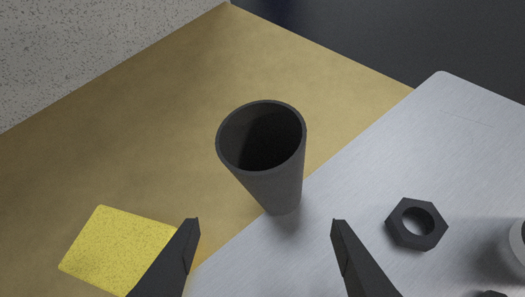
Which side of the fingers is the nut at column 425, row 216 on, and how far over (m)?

Right 0.141 m

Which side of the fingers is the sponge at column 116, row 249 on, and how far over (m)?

Left 0.136 m

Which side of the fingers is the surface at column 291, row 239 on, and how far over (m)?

Right 0.026 m

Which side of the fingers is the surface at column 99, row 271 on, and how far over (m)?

Left 0.145 m

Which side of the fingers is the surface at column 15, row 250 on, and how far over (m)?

Left 0.296 m

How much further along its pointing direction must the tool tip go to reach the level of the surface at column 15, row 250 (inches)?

4.2 in

